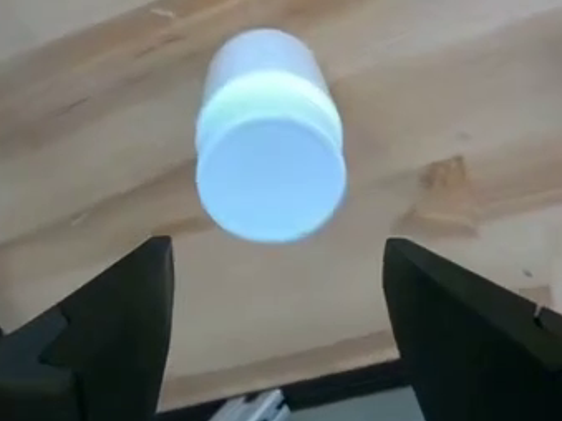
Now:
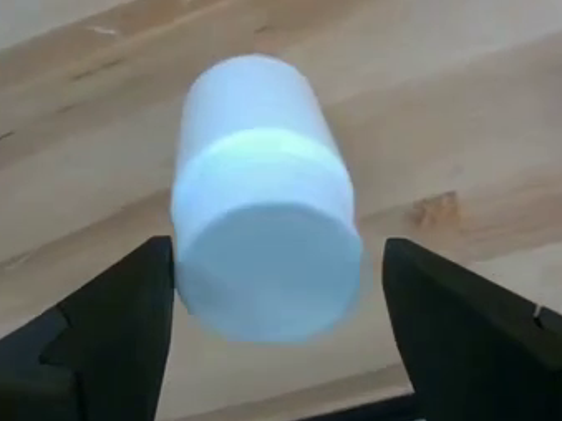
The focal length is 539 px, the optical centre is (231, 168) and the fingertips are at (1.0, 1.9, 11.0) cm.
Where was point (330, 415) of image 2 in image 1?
[356, 371]
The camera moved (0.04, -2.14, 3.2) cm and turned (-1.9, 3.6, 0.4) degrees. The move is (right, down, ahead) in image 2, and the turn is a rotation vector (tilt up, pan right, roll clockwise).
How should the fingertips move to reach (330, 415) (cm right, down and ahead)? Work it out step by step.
In image 1: (356, 371)
Lens distortion: small
Without the rotation = (356, 371) rotated by (1.9, -3.6, -0.4) degrees = (321, 348)
Shift in y = 348 - 415 = -67 px
Pixels from centre = 348 - 168 = 180 px
Depth = (focal length × move down - pixels from centre × move ahead) / shift = (539 × (-2.14) - 180 × 3.2) / (-67) = (-1153.46 - 576) / (-67) = -1729.46 / (-67) = 25.8 cm
Right of the camera = (x - centre x) × depth / focal length = (330 - 231) × 25.8 / 539 = 4.7 cm
Down from the camera = (y - centre y) × depth / focal length = (415 - 168) × 25.8 / 539 = 11.8 cm
From the fingertips = (right, down, depth) - fingertips = (4.7, 11.8, 25.8) - (1.0, 1.9, 11.0) = (3.7, 9.9, 14.8) cm
Would the fingertips close on that exact spot? no
